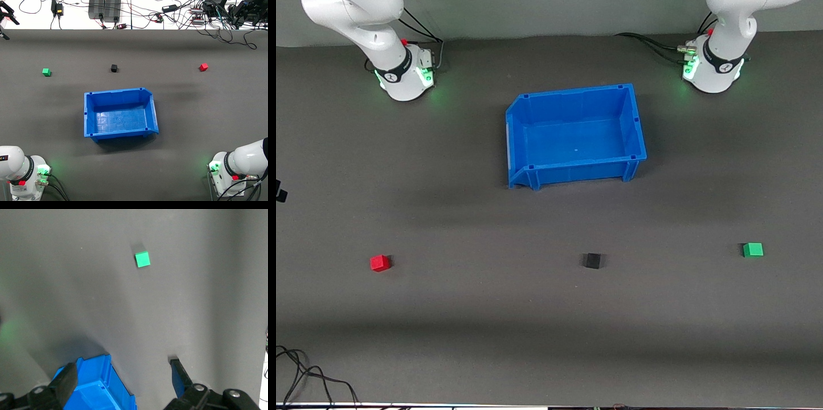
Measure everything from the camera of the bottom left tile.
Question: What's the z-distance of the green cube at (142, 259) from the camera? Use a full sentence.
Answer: The camera sees the green cube at (142, 259) at a depth of 48 centimetres.

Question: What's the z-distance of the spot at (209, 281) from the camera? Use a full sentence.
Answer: The camera sees the spot at (209, 281) at a depth of 52 centimetres.

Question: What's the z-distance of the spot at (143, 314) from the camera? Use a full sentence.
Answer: The camera sees the spot at (143, 314) at a depth of 58 centimetres.

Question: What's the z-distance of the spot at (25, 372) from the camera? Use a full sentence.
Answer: The camera sees the spot at (25, 372) at a depth of 70 centimetres.

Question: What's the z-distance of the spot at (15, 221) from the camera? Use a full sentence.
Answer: The camera sees the spot at (15, 221) at a depth of 44 centimetres.

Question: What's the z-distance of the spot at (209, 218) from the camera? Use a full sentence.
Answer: The camera sees the spot at (209, 218) at a depth of 44 centimetres.

